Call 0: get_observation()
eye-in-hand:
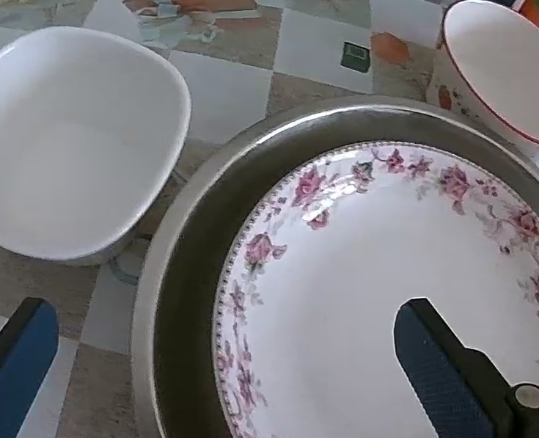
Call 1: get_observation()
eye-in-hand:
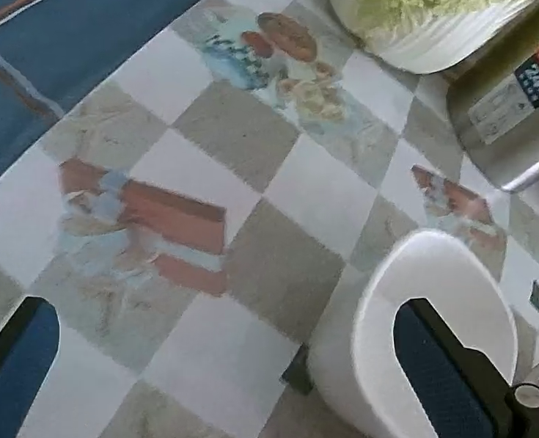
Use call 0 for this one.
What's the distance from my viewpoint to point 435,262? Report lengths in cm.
21.5 cm
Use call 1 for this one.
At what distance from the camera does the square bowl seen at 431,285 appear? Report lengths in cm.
24.6 cm
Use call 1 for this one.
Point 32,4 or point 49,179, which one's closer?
point 49,179
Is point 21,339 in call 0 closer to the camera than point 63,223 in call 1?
yep
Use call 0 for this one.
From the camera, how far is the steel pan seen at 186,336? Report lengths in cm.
15.1 cm
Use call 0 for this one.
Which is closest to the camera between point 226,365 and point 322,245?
point 226,365
